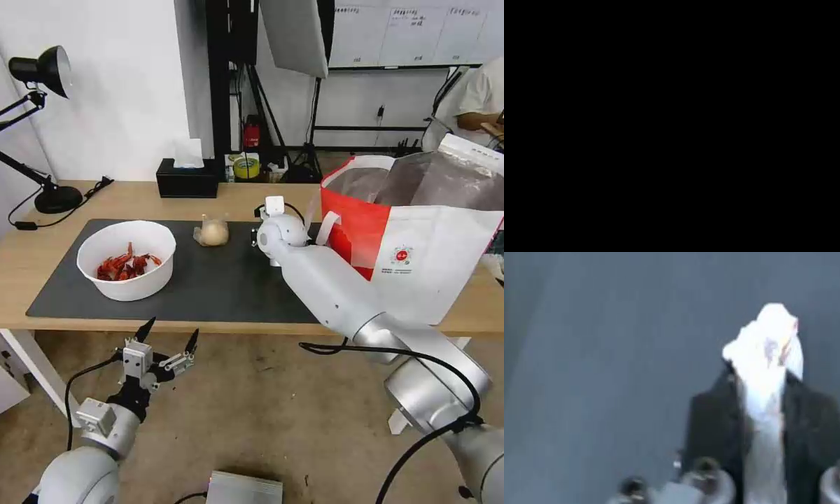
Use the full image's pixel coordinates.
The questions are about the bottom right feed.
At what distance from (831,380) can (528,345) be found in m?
0.121

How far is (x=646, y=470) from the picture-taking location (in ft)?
0.423

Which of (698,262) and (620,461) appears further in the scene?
(698,262)

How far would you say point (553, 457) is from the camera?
0.444ft

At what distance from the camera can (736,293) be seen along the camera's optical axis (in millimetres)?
153

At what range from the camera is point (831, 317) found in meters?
0.144

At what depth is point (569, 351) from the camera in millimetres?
152

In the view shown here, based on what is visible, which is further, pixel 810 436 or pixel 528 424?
pixel 528 424

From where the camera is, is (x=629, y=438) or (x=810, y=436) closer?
(x=810, y=436)

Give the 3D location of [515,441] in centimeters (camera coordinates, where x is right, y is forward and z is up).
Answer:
(-5.6, 14.0, -1.7)

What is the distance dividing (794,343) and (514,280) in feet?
0.399

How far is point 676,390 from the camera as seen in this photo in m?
0.139

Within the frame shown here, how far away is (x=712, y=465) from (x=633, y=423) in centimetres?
5.5

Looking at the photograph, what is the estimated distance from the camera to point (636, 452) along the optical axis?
132 millimetres

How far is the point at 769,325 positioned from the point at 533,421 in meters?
0.090

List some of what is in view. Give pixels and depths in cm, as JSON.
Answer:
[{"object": "crumpled white tissue", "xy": [765, 362], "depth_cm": 12.0}]

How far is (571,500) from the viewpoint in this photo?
12.8 centimetres

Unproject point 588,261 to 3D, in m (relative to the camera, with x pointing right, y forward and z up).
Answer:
(-0.036, 0.169, 0.039)
